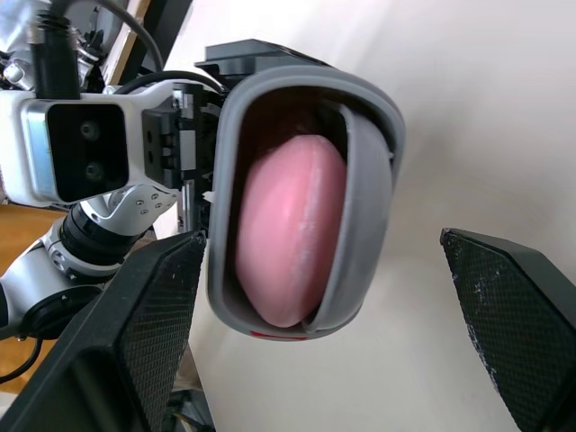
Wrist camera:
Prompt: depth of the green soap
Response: Green soap not visible.

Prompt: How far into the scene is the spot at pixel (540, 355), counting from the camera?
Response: ~63 millimeters.

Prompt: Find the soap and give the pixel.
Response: (288, 226)

